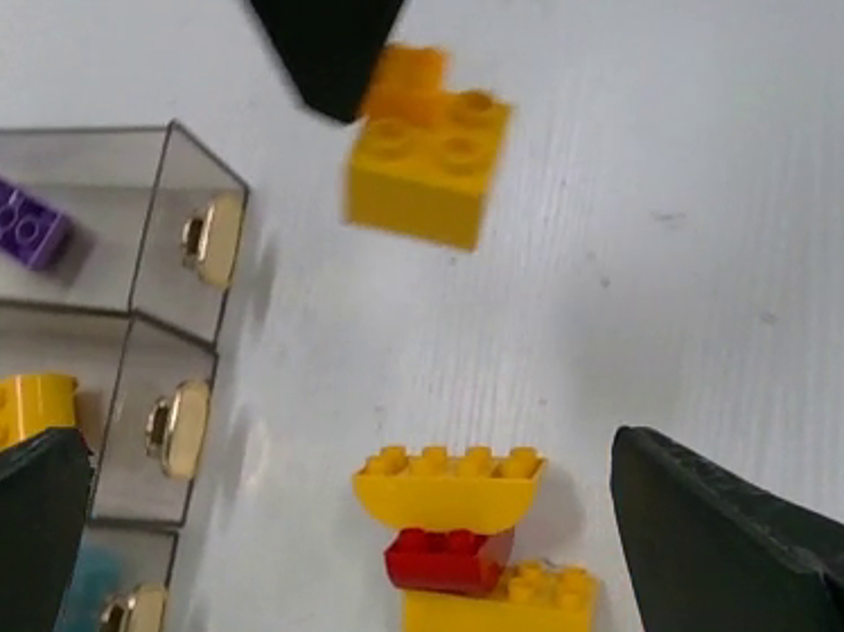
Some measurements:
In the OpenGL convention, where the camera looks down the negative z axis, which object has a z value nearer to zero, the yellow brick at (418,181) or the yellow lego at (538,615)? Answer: The yellow brick
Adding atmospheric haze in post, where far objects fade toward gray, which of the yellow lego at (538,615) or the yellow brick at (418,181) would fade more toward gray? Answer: The yellow lego
